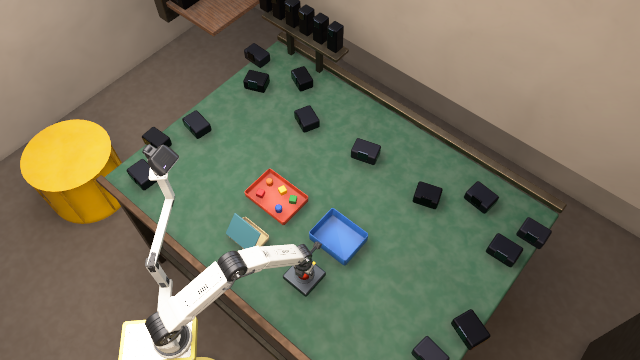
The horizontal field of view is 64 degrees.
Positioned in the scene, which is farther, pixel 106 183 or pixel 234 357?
pixel 234 357

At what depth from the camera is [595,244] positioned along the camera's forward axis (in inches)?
123.17

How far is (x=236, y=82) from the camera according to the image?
269.1cm

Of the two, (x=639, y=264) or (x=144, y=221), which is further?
(x=639, y=264)

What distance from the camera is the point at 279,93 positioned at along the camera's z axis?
2.651 meters

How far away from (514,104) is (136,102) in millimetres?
2614

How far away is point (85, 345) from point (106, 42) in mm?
2025

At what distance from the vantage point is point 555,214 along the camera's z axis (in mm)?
2275

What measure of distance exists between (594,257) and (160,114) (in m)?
2.984

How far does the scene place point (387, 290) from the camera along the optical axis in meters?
2.089

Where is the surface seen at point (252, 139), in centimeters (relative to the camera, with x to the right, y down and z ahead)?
(-32.6, -19.6, 249.4)

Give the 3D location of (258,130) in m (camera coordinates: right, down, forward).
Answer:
(-0.301, -0.242, 2.523)

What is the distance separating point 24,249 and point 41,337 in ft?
1.917

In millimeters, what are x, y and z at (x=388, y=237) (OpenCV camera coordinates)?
(294, 247, 2215)

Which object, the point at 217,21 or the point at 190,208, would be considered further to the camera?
the point at 217,21

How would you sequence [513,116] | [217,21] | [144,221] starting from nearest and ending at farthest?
[144,221] < [513,116] < [217,21]

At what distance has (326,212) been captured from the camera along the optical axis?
228.0 centimetres

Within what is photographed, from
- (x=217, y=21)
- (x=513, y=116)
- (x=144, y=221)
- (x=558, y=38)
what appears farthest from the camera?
(x=217, y=21)

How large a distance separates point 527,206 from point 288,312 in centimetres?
115.3

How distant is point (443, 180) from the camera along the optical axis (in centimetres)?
236.9

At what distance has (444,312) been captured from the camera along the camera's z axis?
6.695 feet

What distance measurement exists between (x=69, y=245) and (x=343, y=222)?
1855mm

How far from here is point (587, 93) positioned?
2.065 m
